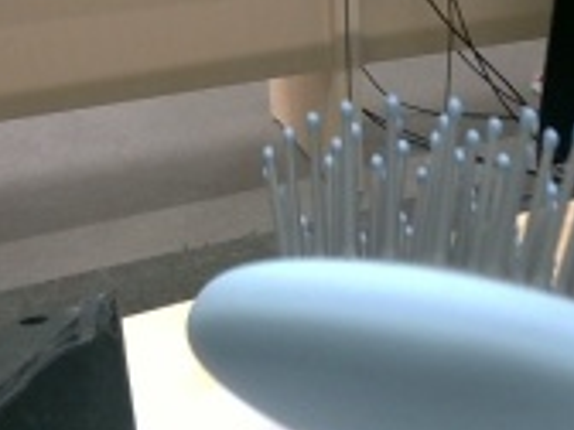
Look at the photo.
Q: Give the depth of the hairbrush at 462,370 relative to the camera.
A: 0.07 m.
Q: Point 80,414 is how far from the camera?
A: 0.08 m.
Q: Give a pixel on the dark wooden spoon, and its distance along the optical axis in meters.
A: Not in the image.
